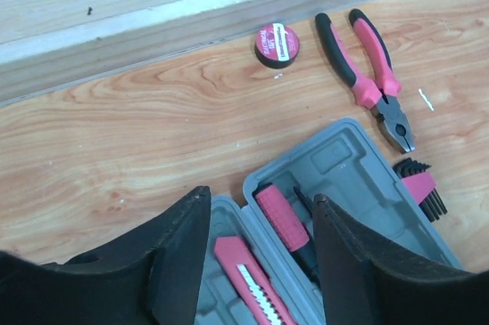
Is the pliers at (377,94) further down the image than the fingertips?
no
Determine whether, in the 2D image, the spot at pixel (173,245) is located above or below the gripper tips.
below
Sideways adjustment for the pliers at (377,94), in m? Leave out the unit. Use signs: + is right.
0.103
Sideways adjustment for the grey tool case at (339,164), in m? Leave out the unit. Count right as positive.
0.066
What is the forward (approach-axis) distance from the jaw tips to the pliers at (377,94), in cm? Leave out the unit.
17.3
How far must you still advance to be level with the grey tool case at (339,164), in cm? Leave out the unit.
11.2
